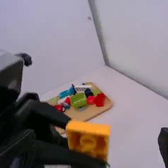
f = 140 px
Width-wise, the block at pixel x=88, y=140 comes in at 0.033 metres.
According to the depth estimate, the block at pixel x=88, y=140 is 0.106 metres from the camera.
